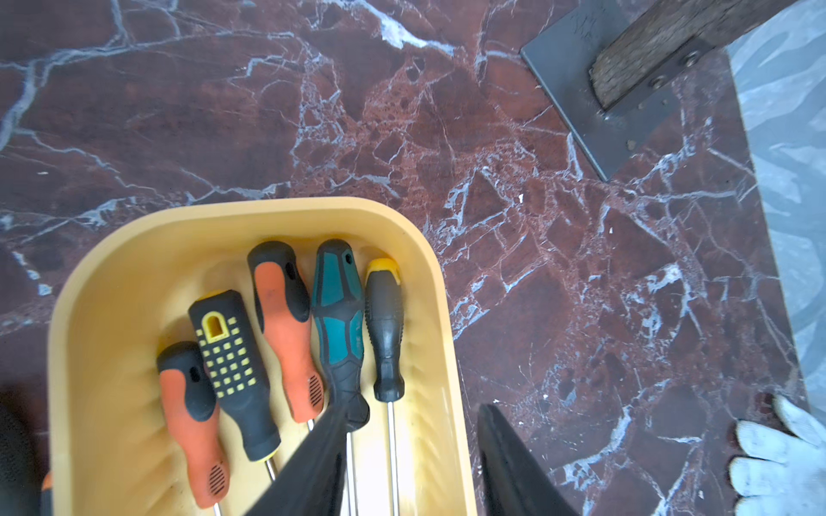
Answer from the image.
Question: Which way should the orange-and-black screwdriver @ (187, 394) slide to get closer to the centre of the photo, right or left?
Answer: right

Question: I want to add a text label beside the black-and-yellow screwdriver @ (219, 317) on its side facing the gripper. Should it go to the left or right of the black-and-yellow screwdriver @ (219, 317)?
Answer: right

